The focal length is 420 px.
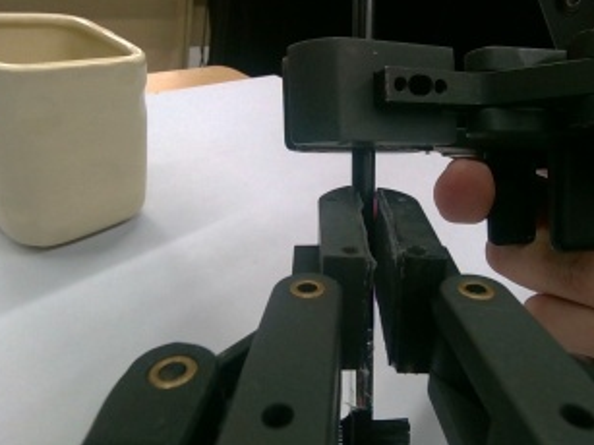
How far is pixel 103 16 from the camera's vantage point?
152.0cm

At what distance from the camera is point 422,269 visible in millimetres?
77

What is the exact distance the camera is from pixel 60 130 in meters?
0.213

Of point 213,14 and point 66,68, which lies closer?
point 66,68

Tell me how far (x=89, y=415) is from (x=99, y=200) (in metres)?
0.121

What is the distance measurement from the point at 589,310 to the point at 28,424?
8.28 inches

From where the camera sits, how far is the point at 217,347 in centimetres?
22.0

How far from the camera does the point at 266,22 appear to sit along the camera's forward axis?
1.305m

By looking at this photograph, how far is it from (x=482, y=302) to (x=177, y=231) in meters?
0.247

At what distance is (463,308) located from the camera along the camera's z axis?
0.067m

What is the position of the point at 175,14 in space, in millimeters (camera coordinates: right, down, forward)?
(-485, -834, 1704)

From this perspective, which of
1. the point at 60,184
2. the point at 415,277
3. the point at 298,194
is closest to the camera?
the point at 415,277

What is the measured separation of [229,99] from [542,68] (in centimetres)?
44.3

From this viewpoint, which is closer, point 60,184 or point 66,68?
point 66,68

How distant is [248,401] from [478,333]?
0.035 metres

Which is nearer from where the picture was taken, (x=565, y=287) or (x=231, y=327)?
(x=565, y=287)

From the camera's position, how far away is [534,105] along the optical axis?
0.309 ft

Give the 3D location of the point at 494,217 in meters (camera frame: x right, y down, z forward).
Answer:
(0.066, -0.002, 0.135)

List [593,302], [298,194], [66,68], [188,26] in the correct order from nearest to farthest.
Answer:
[593,302] < [66,68] < [298,194] < [188,26]

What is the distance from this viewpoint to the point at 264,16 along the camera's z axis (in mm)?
1305

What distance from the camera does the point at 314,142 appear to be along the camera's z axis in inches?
3.79

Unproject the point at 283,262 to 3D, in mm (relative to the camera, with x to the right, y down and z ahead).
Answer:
(-9, 27, 285)
